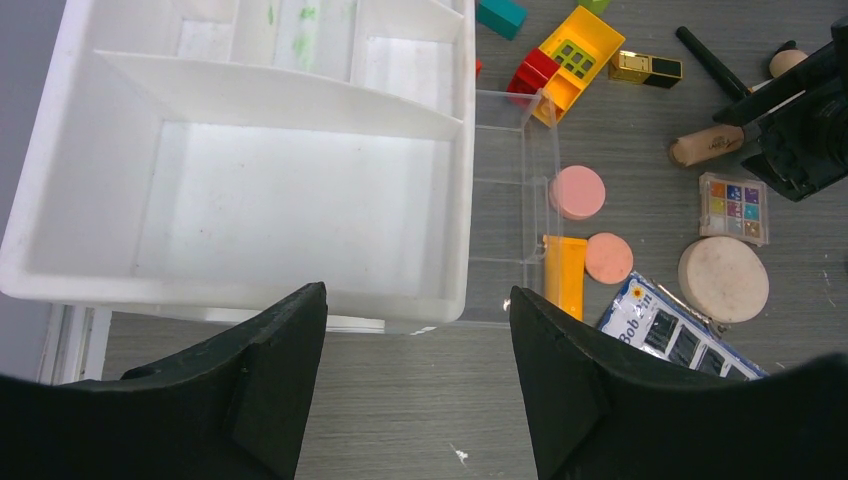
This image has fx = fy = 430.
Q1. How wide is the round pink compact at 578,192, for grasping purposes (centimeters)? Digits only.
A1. 5.4

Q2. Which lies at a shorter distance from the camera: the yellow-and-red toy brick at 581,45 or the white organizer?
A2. white organizer

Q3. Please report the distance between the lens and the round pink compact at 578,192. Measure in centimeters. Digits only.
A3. 43.9

